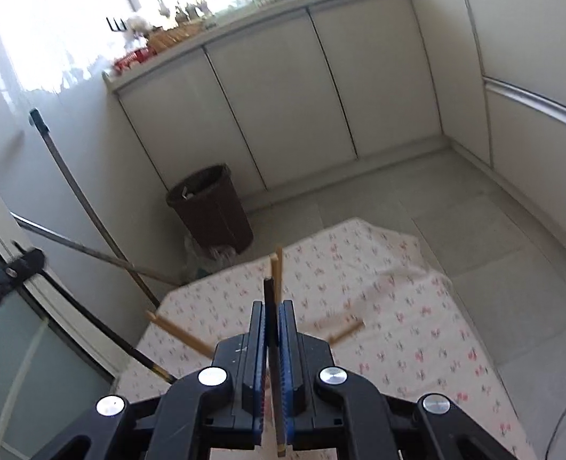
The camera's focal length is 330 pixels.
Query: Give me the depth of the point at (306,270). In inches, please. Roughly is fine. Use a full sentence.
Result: The point at (306,270) lies at roughly 24 inches from the camera.
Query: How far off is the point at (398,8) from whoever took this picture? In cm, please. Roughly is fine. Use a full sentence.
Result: From where the picture was taken, the point at (398,8) is about 98 centimeters away.
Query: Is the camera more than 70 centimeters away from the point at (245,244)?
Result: Yep
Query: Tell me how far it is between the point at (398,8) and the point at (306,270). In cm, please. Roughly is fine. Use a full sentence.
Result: A string stretched from the point at (398,8) to the point at (306,270) would measure 105 centimeters.
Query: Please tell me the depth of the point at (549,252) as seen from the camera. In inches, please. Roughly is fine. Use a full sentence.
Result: The camera is separated from the point at (549,252) by 27 inches.
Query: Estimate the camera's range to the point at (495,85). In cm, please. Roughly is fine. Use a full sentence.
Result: Along the camera's viewing axis, the point at (495,85) is 73 centimeters out.
